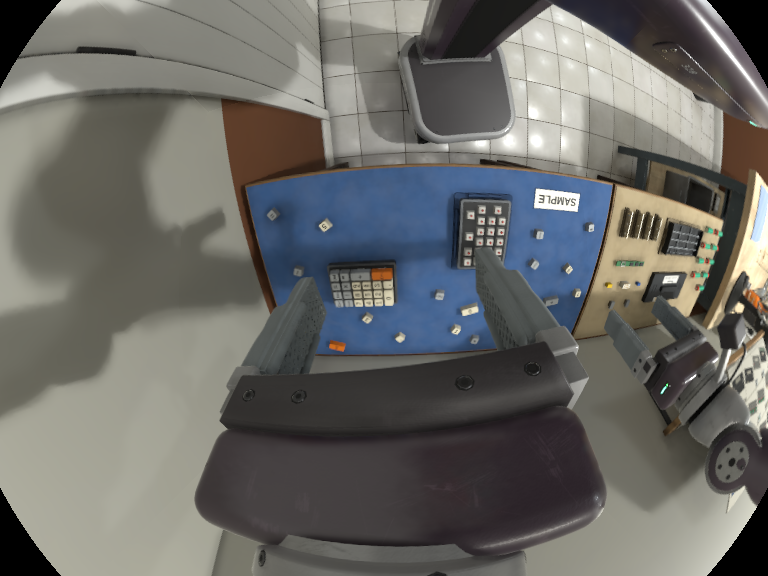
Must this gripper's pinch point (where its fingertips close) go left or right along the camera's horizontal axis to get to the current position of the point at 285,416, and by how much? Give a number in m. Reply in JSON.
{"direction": "left", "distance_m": 0.032}

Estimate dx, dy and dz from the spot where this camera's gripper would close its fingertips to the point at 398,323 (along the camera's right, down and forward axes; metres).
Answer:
(0.024, 0.079, 0.400)

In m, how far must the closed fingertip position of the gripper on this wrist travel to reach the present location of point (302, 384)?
0.096

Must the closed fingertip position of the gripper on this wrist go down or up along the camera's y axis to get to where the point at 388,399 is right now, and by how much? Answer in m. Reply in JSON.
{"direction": "down", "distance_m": 0.030}

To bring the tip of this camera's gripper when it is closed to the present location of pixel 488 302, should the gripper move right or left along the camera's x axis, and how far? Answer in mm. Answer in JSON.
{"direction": "right", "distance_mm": 45}

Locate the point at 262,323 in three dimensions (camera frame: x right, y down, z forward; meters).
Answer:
(-0.263, 0.077, 0.520)

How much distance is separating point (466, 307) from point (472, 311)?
0.051 ft

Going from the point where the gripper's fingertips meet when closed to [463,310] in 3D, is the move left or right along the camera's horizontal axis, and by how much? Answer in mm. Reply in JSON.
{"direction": "right", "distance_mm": 156}

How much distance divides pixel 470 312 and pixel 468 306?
1.3 cm

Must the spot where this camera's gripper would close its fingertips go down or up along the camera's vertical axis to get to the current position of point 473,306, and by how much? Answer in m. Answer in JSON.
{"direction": "down", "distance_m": 0.041}

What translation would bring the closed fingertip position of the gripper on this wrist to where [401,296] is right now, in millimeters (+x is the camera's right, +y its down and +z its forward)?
(28, 20, 364)

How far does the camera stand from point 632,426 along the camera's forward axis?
1.044 feet

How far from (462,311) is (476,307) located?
0.100ft

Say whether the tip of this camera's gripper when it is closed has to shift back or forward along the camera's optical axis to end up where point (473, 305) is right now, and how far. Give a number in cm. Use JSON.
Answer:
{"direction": "forward", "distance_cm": 36.1}

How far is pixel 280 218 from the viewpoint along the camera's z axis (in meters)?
0.440

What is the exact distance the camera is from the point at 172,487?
0.619 ft

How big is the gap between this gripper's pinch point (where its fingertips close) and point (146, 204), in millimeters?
320

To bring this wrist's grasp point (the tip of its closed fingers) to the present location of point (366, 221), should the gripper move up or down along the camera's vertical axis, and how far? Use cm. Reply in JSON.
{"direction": "up", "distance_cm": 11.2}

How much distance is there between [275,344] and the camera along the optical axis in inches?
4.02

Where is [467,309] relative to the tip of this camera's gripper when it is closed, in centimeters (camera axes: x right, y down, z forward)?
(16.4, 4.7, 36.0)
